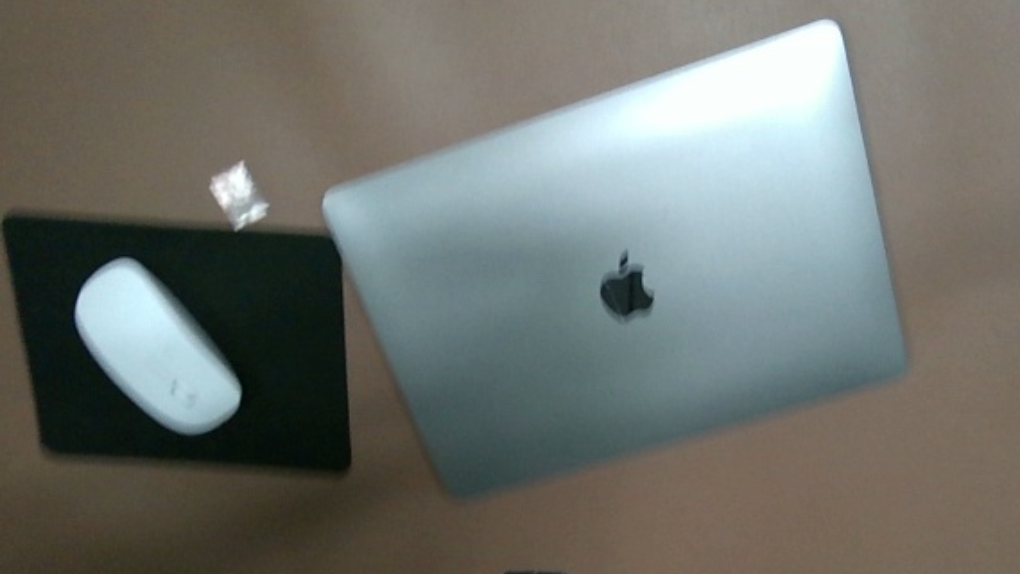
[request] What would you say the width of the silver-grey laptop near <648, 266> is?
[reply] ~0.209 metres.
